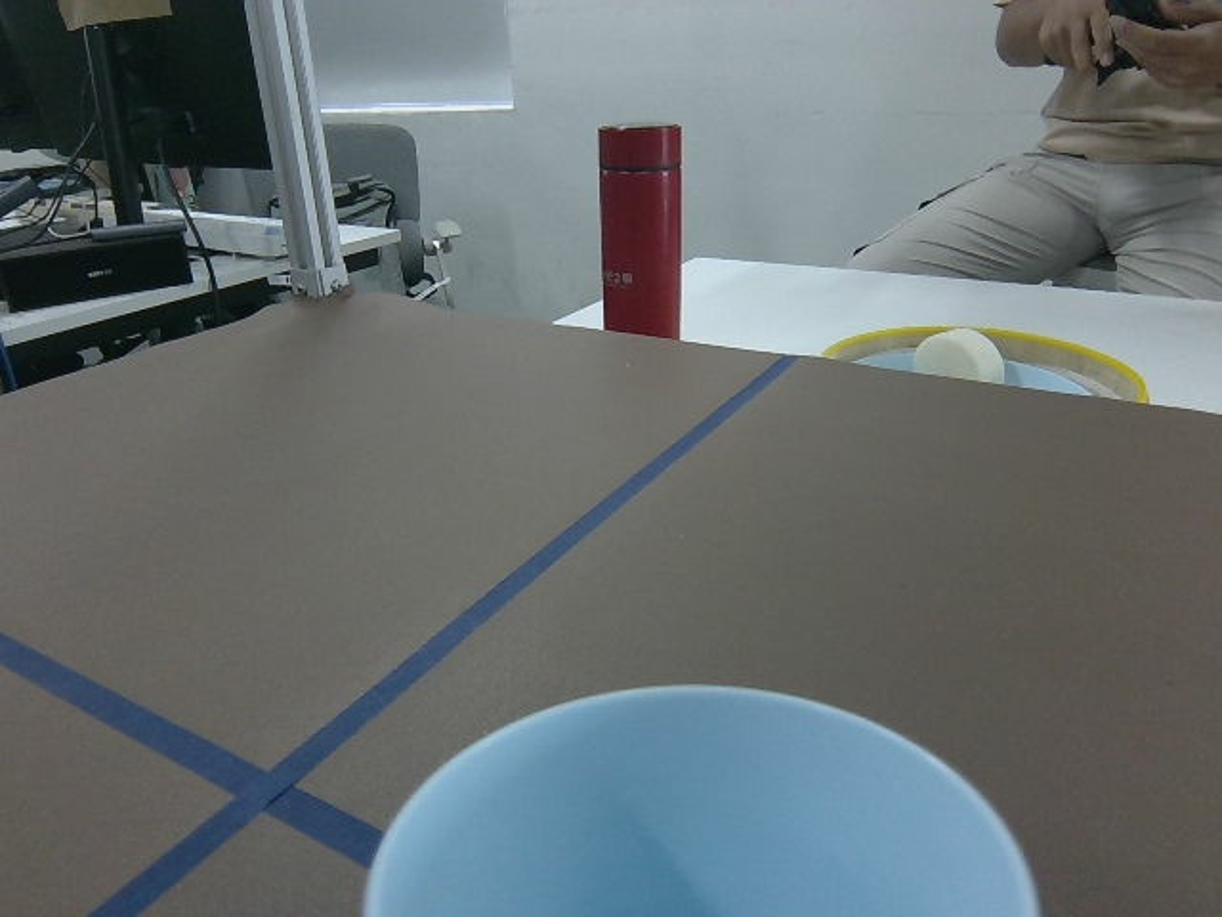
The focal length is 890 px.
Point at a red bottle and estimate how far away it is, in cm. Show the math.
Location: (638, 153)
Endpoints: (602, 231), (680, 231)
Span in pixels = 680 − 602 = 78 px
Physical span ≈ 6.0 cm
Distance = focal length × physical span / span in pixels = 890 × 6.0 / 78 = 68.5 cm
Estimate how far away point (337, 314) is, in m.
0.680
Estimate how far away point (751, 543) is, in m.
0.348
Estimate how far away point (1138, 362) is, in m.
0.816
